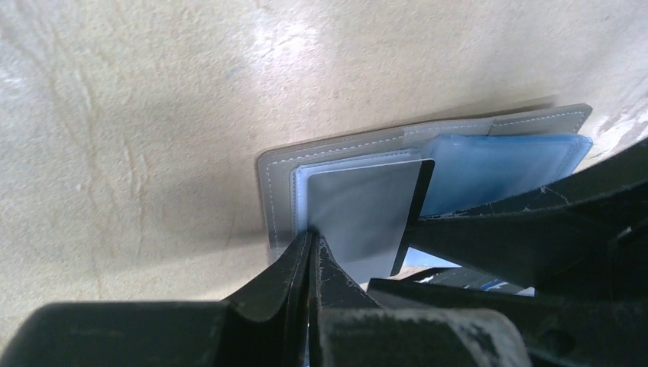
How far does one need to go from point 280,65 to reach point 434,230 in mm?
108

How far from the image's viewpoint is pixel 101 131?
89mm

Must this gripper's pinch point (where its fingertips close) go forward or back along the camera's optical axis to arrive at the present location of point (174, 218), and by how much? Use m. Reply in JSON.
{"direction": "back", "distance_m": 0.030}

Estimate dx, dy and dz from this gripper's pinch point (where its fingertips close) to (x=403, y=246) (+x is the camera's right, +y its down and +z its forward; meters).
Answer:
(0.048, 0.008, 0.029)

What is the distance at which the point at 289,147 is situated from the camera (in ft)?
0.388

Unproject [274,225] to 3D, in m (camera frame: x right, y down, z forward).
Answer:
(-0.024, 0.017, 0.142)

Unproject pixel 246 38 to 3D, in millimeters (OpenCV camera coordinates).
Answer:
(-22, -40, 88)

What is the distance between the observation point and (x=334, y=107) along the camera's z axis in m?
0.115

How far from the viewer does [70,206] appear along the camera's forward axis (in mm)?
100

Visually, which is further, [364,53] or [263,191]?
[263,191]

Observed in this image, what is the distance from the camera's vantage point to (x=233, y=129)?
0.344 feet

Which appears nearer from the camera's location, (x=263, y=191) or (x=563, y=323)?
(x=563, y=323)

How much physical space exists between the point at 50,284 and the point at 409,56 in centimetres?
15.0

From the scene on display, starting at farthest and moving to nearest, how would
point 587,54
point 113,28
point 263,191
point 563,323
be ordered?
1. point 587,54
2. point 263,191
3. point 563,323
4. point 113,28

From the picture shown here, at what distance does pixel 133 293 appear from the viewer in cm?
13.5

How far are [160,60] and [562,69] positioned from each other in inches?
6.60

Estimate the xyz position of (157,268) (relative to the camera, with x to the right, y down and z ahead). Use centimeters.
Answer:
(-6.9, 3.3, 13.1)

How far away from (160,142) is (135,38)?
0.098ft

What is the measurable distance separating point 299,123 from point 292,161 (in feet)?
0.052

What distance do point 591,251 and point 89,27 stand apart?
7.00 inches

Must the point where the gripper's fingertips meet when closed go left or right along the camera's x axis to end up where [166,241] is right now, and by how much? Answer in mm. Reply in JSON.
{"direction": "left", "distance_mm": 54}

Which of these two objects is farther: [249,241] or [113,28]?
[249,241]

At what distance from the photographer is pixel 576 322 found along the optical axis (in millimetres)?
93

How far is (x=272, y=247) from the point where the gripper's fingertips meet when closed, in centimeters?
1.9

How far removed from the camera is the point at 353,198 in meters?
0.144

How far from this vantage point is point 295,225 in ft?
0.480

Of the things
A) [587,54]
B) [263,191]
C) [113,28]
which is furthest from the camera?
[587,54]
